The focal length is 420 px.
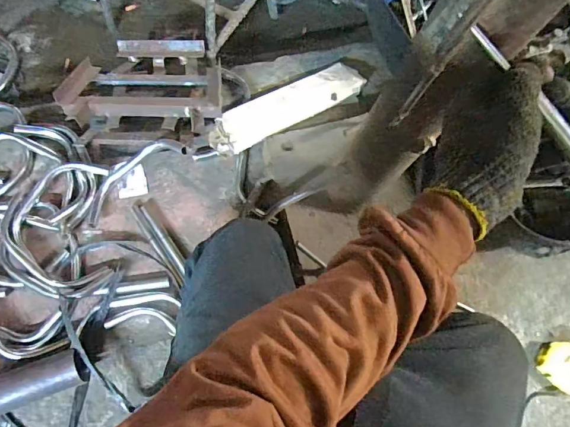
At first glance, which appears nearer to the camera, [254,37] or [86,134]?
[86,134]

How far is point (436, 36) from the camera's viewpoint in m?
0.402

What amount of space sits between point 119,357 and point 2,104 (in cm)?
56.9

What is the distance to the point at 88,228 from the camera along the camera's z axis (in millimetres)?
750

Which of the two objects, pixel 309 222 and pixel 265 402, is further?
pixel 309 222

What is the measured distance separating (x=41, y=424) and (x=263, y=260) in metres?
0.464

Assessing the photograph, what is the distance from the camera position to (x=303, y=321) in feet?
0.963

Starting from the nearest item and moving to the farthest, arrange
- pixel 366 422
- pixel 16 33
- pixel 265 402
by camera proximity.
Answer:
pixel 265 402
pixel 366 422
pixel 16 33

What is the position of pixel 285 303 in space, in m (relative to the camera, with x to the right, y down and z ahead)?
(-0.001, 0.066, 0.311)

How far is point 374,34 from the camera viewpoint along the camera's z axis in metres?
0.958

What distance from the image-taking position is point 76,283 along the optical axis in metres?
0.713

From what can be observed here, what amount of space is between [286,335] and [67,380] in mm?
505

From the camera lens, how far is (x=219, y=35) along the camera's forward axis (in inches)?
37.66

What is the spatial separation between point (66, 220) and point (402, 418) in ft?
2.043

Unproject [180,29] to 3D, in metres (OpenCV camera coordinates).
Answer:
(-0.295, -0.509, 1.140)

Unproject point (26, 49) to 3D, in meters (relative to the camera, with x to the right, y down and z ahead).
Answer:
(-0.675, -0.427, 1.029)

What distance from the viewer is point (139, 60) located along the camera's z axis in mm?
914

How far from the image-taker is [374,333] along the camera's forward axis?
30.1cm

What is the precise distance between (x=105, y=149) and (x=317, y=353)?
0.688 m

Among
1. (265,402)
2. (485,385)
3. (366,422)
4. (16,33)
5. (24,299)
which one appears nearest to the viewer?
(265,402)

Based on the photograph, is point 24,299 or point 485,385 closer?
point 485,385

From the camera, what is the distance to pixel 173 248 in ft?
2.511

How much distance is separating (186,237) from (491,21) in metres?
0.581
